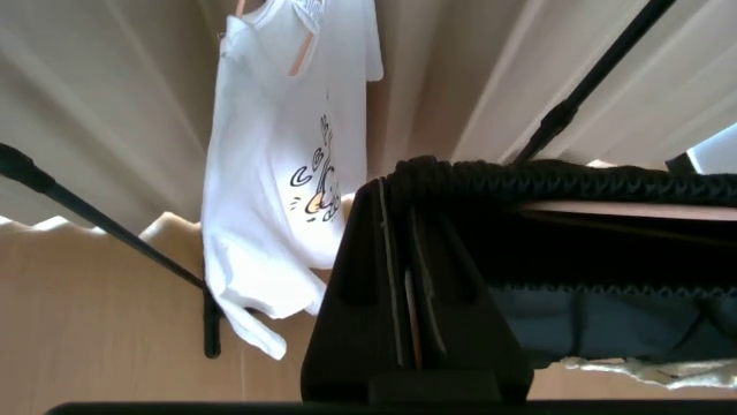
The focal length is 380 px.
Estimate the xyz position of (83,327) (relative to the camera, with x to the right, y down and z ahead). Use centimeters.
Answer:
(-86.5, 37.6, 114.8)

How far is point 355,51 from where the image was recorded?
56.3 centimetres

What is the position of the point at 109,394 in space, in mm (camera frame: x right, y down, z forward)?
(-724, 539, 1060)

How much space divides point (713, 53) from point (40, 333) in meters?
1.95

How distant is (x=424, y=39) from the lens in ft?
2.30

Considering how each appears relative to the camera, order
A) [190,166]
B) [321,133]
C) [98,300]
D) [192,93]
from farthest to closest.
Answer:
[98,300] → [190,166] → [192,93] → [321,133]

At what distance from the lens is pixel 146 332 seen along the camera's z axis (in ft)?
3.78

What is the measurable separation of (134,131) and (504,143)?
3.161ft

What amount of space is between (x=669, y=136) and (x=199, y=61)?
1.44 m

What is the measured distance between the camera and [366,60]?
2.124 ft

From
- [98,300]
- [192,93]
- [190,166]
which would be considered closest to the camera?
[192,93]

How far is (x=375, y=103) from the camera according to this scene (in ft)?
2.67

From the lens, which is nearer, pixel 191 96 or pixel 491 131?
pixel 191 96

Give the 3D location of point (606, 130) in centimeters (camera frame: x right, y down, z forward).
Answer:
(74.9, -23.3, 113.4)

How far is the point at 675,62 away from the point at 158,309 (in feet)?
5.14

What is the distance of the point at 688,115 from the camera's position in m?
1.11

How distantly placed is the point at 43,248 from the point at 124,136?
79.1cm

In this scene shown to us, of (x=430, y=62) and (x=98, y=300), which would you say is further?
(x=98, y=300)

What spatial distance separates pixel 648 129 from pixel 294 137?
125.0cm

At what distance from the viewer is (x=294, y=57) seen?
353 millimetres

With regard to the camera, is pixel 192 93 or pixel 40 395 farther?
pixel 40 395

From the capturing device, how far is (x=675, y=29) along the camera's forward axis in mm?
743

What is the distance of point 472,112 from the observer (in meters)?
0.91
